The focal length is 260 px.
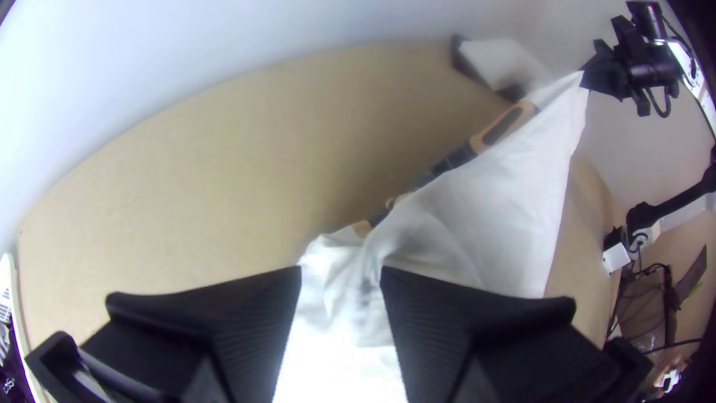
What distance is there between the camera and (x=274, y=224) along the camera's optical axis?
24.9 cm

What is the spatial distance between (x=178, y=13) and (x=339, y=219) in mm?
430

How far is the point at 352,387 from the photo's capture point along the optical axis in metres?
0.183

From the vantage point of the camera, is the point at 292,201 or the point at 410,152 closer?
the point at 292,201

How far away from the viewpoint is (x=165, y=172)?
0.258 metres

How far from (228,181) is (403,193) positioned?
0.197 m

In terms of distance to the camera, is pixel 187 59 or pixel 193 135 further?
pixel 187 59

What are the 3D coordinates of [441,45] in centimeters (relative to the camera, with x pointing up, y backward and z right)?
(41.9, -53.7, 26.5)

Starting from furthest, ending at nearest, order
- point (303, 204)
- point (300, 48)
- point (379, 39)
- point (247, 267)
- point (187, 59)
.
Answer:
point (379, 39), point (300, 48), point (187, 59), point (303, 204), point (247, 267)

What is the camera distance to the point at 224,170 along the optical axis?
0.270m

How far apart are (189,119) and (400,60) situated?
400 mm

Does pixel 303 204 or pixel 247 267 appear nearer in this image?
pixel 247 267

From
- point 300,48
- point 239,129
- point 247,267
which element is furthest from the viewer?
point 300,48

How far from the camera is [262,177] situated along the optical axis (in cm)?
27.3

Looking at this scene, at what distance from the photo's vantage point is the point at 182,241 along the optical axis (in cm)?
22.5

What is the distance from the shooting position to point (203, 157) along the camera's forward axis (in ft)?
0.903

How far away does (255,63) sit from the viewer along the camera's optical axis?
18.14 inches

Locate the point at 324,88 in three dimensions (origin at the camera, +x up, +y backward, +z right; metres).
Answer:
(0.180, -0.363, -0.023)

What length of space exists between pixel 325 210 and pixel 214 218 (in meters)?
0.116

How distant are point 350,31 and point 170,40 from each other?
16.42 inches

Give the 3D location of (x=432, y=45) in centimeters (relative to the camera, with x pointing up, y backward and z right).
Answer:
(40.2, -52.2, 23.2)

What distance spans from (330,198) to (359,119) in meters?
0.135

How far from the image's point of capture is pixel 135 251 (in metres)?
0.208
